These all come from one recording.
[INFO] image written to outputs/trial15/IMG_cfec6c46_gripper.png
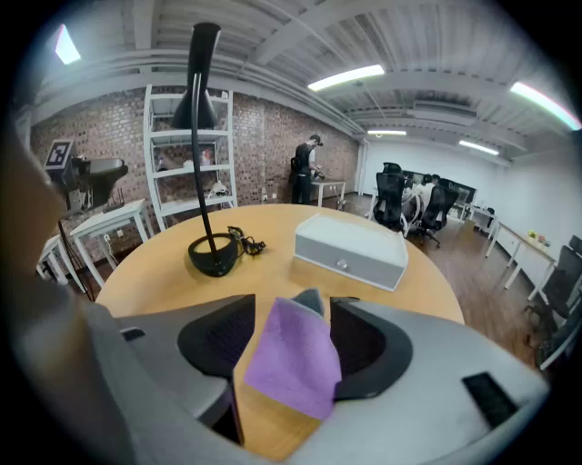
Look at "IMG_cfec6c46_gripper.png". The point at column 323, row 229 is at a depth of 0.3 m.
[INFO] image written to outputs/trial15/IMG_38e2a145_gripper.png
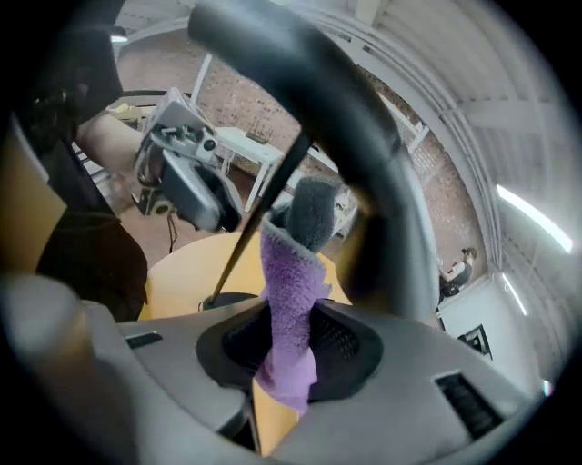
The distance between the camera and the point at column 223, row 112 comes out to 1.7 m.
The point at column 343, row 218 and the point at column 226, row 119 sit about 2.4 m from each other.
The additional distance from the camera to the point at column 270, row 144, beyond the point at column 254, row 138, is 0.4 m.
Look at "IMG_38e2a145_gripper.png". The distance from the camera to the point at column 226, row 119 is 1.8 m.
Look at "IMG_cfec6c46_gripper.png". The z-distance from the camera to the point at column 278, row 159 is 2.7 m.
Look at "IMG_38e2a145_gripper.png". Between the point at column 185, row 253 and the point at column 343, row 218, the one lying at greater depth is the point at column 343, row 218.
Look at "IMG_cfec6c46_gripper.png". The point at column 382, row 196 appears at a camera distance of 1.7 m.
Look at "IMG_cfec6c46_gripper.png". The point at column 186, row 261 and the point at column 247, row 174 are 2.4 m apart.
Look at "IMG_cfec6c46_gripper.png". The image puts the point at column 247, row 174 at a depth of 2.4 m.
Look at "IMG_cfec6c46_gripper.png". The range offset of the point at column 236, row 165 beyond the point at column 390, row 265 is 1.9 m.
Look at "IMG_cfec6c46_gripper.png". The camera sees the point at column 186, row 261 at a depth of 0.3 m.
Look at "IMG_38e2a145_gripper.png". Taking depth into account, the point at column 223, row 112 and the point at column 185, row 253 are 2.5 m apart.
